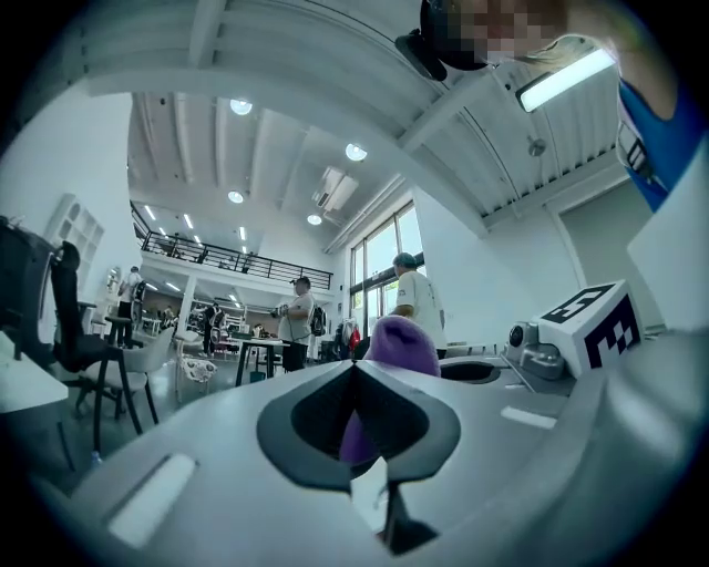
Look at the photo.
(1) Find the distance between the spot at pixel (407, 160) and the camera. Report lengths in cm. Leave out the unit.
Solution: 130.1
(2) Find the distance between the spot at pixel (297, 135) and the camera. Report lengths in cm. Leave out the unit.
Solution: 294.8
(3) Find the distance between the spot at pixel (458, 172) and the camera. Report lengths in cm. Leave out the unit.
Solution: 158.2
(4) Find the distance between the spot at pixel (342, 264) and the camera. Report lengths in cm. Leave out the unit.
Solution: 670.1
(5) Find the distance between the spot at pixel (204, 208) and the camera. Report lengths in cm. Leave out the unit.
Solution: 412.0
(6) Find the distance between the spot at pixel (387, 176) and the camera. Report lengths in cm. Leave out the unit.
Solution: 395.1
